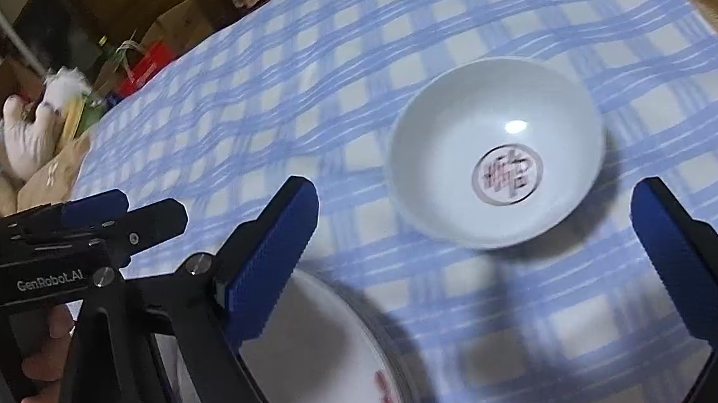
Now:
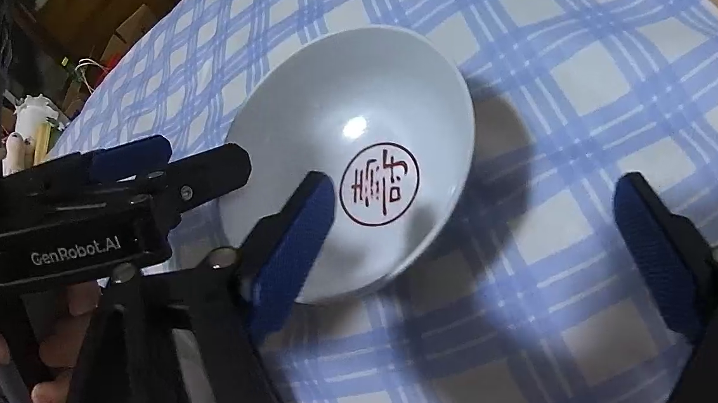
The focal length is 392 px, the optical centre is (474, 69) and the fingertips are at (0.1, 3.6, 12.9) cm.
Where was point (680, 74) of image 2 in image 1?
out of view
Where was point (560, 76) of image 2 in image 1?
[637, 106]
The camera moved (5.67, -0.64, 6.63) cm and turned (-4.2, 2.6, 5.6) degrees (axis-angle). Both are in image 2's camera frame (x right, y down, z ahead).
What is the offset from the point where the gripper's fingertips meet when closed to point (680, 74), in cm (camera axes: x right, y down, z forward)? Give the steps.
Match in image 1: out of view, so can't triangulate
Depth ≈ 16.3 cm
Right of the camera ≈ 9.5 cm
Down from the camera ≈ 0.2 cm
From the fingertips = (right, down, depth) - fingertips = (9.5, 0.2, 16.3) - (0.1, 3.6, 12.9) = (9.4, -3.4, 3.4) cm
Between the fingers? no
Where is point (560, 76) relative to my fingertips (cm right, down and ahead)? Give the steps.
Match in image 1: (637, 106)
Lens distortion: too large to triangulate
Depth ≈ 17.9 cm
Right of the camera = (x - centre x) × depth / focal length = (560 - 474) × 17.9 / 392 = 3.9 cm
Down from the camera = (y - centre y) × depth / focal length = (76 - 69) × 17.9 / 392 = 0.3 cm
From the fingertips = (right, down, depth) - fingertips = (3.9, 0.3, 17.9) - (0.1, 3.6, 12.9) = (3.8, -3.3, 5.0) cm
Between the fingers? no
